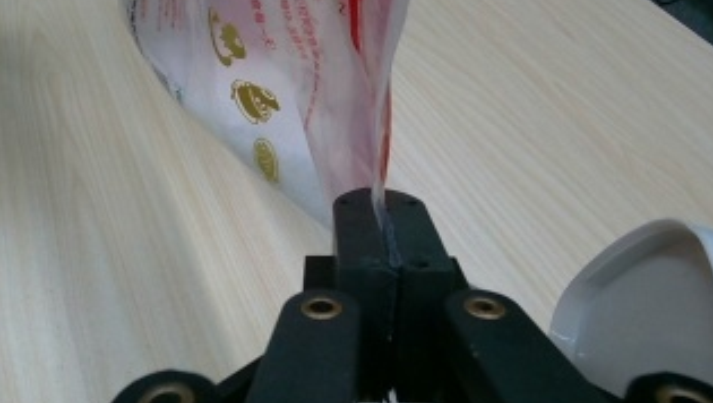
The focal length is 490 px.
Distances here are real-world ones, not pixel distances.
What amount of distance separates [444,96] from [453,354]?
33.6 cm

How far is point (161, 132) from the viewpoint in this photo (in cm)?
34.0

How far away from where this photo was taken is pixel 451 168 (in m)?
0.347

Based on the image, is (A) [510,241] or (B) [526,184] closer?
(A) [510,241]

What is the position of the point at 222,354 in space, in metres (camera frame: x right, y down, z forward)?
(-0.072, 0.082, 0.262)

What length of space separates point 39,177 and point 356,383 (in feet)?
1.075

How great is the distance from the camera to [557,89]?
15.80 inches

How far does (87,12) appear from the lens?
1.316 ft

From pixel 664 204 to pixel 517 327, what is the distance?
1.104 feet

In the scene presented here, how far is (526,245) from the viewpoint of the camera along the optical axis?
318 millimetres

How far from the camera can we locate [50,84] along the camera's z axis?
0.354m

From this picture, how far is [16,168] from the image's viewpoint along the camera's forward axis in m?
0.312

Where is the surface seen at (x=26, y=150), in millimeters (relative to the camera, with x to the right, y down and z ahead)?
(-224, -35, 320)

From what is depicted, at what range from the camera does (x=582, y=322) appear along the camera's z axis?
16.2 centimetres

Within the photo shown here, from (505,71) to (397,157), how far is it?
0.134 metres

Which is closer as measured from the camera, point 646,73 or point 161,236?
point 161,236

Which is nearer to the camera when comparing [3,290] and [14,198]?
[3,290]

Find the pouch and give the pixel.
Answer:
(284,39)
